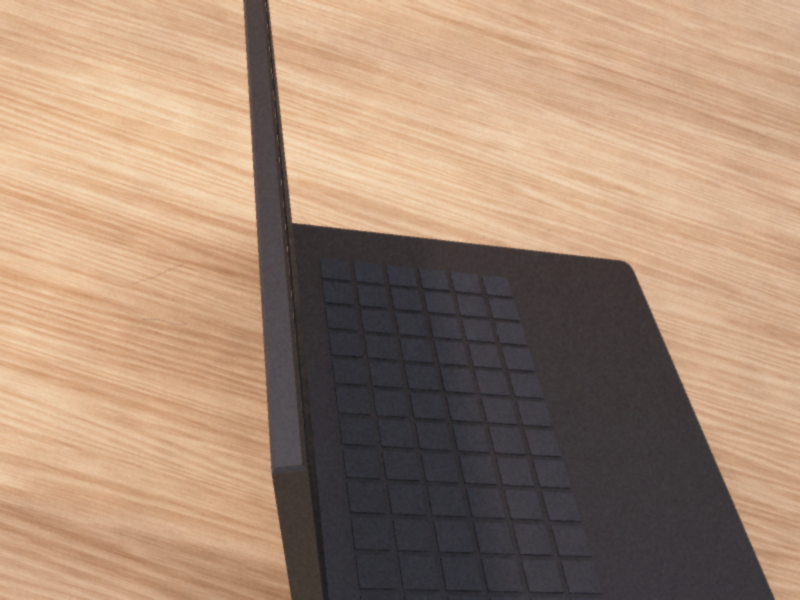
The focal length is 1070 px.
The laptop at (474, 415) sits 533 millimetres from the camera.
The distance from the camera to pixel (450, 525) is 479 millimetres.
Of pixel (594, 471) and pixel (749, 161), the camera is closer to pixel (594, 471).
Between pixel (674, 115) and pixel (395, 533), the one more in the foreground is pixel (395, 533).
